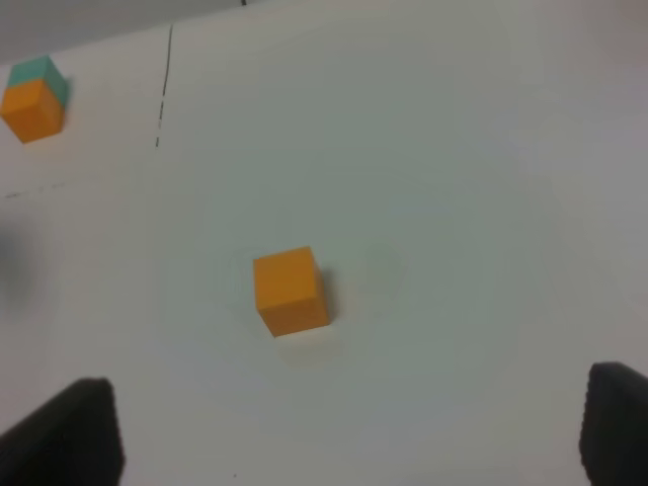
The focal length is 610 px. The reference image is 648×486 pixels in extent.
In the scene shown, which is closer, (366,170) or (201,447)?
(201,447)

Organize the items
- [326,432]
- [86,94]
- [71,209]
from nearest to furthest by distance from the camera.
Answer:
1. [326,432]
2. [71,209]
3. [86,94]

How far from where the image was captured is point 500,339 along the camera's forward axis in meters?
0.376

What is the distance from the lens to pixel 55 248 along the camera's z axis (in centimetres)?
50.5

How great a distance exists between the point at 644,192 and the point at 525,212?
0.080 m

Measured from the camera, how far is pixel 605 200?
1.403ft

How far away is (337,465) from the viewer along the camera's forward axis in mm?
347

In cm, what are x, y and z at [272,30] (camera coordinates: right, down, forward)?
(-5.2, -23.1, 65.6)

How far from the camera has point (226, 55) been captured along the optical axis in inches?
25.31

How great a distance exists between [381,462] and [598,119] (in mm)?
316

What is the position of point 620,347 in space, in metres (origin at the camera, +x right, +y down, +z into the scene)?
(0.174, 0.059, 0.359)

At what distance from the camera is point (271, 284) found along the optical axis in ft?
1.272

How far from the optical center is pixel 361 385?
1.230 feet

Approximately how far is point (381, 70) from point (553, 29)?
0.524 feet

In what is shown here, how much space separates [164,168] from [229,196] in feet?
0.260

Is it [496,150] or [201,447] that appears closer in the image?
[201,447]

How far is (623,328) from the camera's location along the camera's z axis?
36.6 cm

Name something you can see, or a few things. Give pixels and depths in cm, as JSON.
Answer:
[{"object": "building block template", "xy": [35, 96], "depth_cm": 59.5}, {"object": "white table", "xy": [456, 182], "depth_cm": 46.6}, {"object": "orange cube", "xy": [291, 292], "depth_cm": 38.1}]
